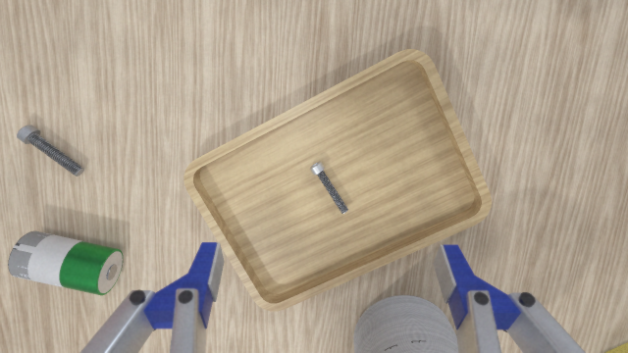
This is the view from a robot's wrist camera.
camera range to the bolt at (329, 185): 25.1 centimetres
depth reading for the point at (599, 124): 24.4 centimetres
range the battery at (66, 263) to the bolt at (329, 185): 18.4 centimetres
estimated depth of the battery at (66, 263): 25.0 centimetres
